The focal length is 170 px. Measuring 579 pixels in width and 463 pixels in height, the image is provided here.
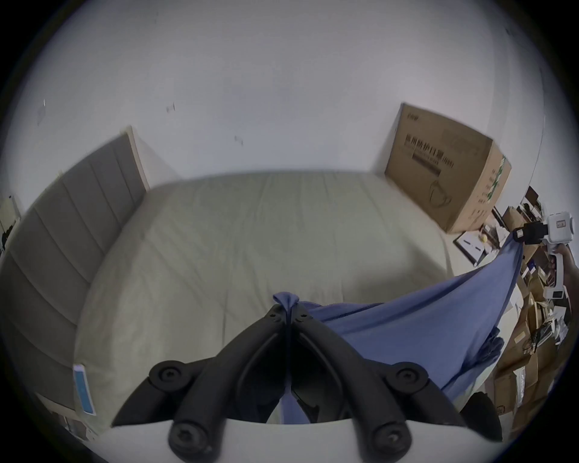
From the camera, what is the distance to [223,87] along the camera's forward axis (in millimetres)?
551

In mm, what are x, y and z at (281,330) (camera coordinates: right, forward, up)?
(-4, 79, -51)

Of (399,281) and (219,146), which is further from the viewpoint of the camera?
(219,146)

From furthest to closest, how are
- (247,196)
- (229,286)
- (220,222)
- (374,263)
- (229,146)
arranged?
(229,146) > (247,196) > (220,222) > (374,263) > (229,286)

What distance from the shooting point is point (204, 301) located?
347 mm

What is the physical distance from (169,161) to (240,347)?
3.318 ft

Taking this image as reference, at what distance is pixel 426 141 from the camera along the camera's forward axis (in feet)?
2.014

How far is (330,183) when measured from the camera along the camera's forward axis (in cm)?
78.6

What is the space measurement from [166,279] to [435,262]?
84.7 cm

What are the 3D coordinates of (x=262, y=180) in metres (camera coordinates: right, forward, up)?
(-0.128, 0.771, 0.242)

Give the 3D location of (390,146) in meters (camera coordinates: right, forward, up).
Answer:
(0.640, 0.882, 0.546)

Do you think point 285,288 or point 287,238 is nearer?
point 285,288

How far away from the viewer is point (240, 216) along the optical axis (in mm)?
572

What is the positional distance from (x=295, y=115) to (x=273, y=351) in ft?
2.939

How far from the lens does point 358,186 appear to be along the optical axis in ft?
2.605

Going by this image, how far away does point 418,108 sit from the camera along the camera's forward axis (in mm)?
585

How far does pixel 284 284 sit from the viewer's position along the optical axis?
0.397 m

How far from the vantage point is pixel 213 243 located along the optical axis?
0.477 m

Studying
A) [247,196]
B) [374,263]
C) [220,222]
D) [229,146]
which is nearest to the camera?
[374,263]

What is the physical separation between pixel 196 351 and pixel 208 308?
0.103m

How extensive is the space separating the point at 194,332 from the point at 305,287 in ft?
0.914

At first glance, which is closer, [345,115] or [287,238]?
[287,238]

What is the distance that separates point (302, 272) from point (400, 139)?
39.25 inches
